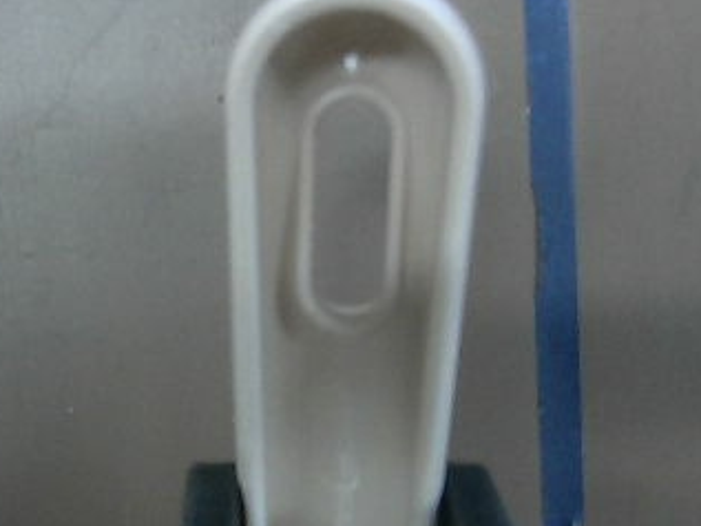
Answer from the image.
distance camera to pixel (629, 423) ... 244 millimeters
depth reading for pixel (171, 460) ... 242 millimeters
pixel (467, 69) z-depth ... 151 millimeters
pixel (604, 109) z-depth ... 237 millimeters
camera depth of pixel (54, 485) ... 241 millimeters
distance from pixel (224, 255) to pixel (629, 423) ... 102 millimeters
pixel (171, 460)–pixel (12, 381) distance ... 43 millimeters
